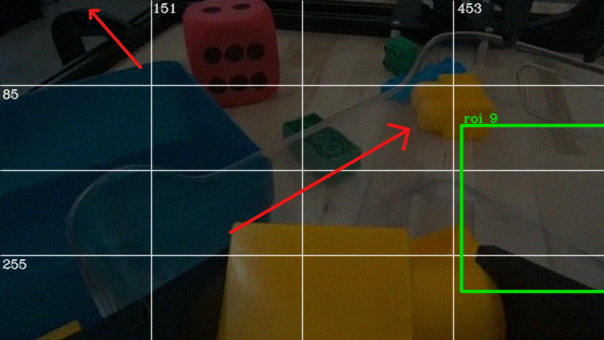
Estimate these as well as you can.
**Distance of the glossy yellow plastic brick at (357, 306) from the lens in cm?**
7.8 centimetres

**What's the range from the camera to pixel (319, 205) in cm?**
30.3 centimetres

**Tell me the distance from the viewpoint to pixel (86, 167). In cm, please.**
35.6 centimetres

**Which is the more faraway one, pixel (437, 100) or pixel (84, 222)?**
pixel (437, 100)

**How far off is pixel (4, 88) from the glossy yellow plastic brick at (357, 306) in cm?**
296.6 centimetres

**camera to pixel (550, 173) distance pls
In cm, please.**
31.6 centimetres

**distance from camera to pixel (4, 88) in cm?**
248.5 centimetres

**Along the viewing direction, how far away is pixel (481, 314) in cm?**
8.0 centimetres

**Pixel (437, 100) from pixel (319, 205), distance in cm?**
14.2 centimetres

